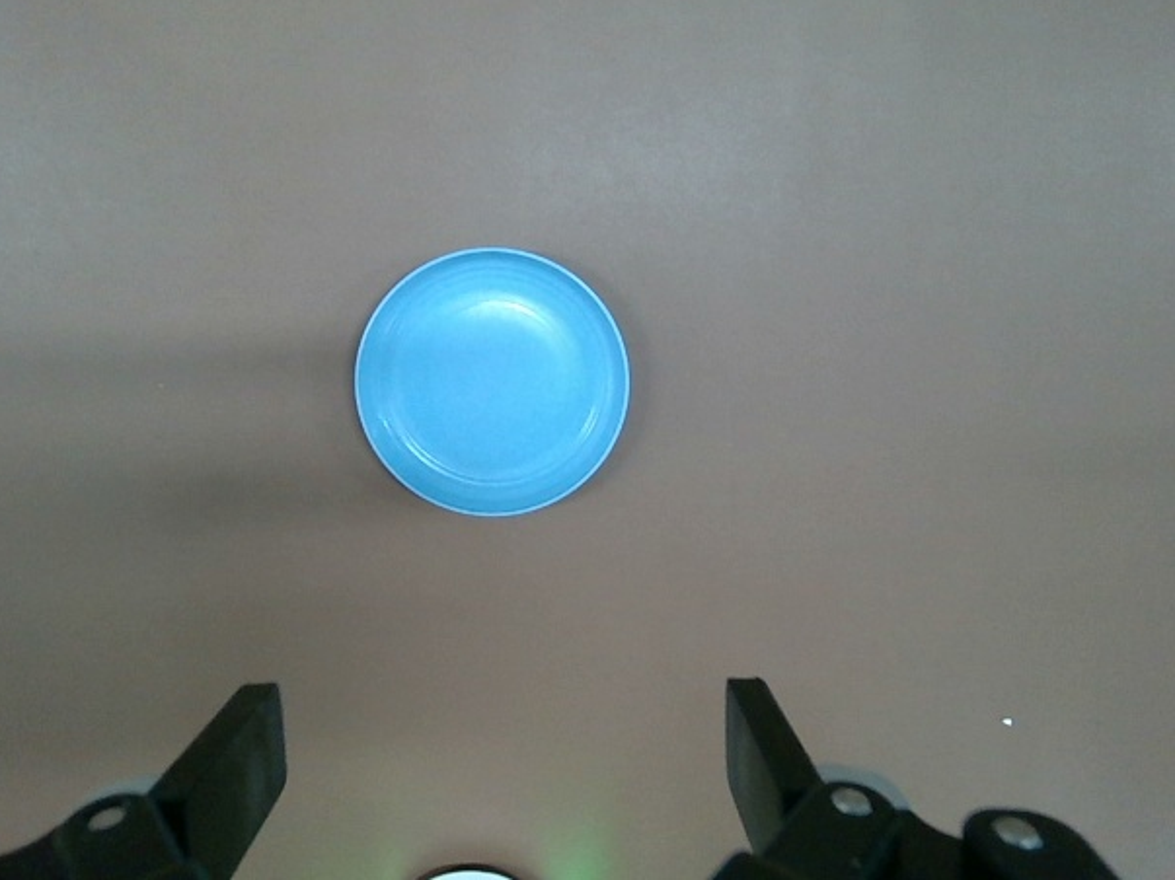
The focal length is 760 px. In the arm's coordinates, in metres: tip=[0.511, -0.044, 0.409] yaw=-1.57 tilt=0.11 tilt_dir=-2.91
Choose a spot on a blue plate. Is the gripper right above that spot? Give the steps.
Blue plate: at (493, 382)
Where the gripper would land: (521, 374)
Gap right in the picture ~ -0.021 m
Gap up in the picture ~ -0.006 m
Picture right, in the arm's axes = (cos(yaw), sin(yaw)) = (cos(-1.57), sin(-1.57)) = (0.001, -1.000)
Picture up, in the arm's axes = (-sin(yaw), cos(yaw)) = (1.000, 0.001)
Move = gap right * picture right + gap up * picture up = -0.021 * (0.001, -1.000) + (-0.006) * (1.000, 0.001) = (-0.006, 0.021) m
Target = tip + move = (0.511, -0.044) + (-0.006, 0.021) = (0.505, -0.023) m
Distance to move = sqrt((-0.006)**2 + 0.021**2) = 0.022 m
Lined up (within 0.02 m)? 0.022 >= 0.02, so no
